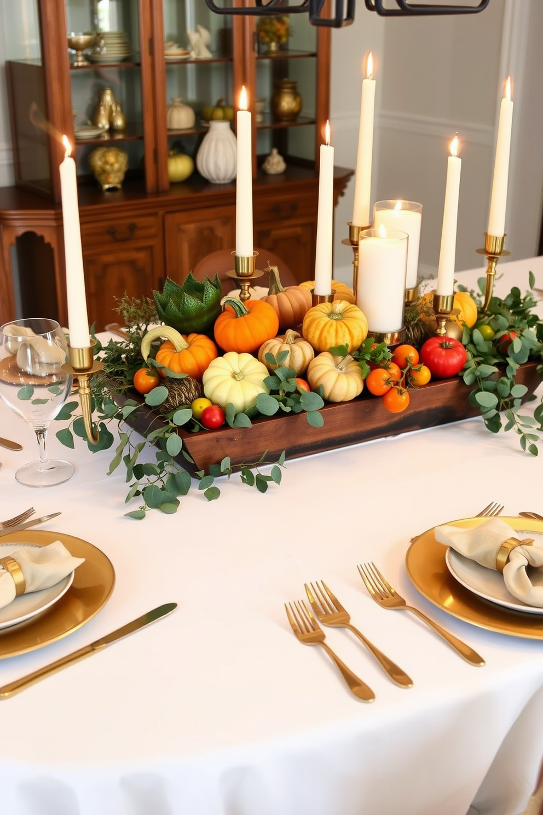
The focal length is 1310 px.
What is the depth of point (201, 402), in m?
1.616
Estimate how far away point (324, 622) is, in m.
1.385
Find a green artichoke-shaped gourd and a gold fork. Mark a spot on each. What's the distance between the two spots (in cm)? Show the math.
Green artichoke-shaped gourd: at (190, 304), depth ≈ 170.9 cm
Gold fork: at (399, 602), depth ≈ 140.9 cm
Difference in the image plane ≈ 42.0 cm
Depth difference = 170.9 − 140.9 = 30.0 cm
Straight-line distance = √(difference in the image plane² + depth difference²) = √(42.0² + 30.0²) = 51.6 cm
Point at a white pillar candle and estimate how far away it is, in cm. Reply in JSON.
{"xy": [73, 253], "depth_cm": 146.3}
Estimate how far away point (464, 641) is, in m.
1.363
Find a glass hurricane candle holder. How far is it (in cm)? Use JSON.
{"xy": [382, 282], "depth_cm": 174.0}
